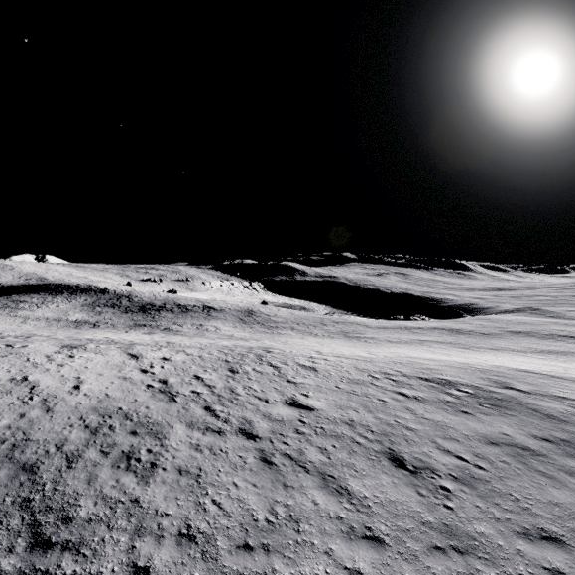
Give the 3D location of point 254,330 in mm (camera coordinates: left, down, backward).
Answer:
(5264, 6967, -50498)

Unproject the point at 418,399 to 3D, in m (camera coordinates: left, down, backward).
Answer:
(-6.17, 5.28, -15.05)

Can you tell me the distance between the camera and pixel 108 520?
7289mm

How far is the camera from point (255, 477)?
8987 mm

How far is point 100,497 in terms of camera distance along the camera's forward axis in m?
7.96

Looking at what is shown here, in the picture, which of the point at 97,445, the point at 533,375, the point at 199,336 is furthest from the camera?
the point at 199,336

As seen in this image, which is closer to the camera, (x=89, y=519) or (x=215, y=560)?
(x=215, y=560)

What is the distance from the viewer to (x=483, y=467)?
990cm

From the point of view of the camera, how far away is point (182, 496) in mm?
8153

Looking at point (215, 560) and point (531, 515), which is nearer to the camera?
point (215, 560)

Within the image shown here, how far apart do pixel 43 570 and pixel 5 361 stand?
15.2m

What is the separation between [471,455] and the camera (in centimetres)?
1050

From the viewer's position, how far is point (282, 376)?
56.9ft

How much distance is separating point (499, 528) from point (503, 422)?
643 centimetres

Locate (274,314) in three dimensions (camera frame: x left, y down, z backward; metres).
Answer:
(2.80, 5.88, -66.70)

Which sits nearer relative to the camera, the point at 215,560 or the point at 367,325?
the point at 215,560

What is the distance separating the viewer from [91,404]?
12412mm

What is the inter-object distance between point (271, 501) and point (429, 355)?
2513 centimetres

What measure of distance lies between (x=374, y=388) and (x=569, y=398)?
989 centimetres

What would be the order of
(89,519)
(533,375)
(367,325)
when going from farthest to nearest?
(367,325) → (533,375) → (89,519)

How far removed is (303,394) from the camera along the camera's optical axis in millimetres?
14900

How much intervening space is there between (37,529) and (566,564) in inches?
442

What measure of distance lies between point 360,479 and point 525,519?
3.97m
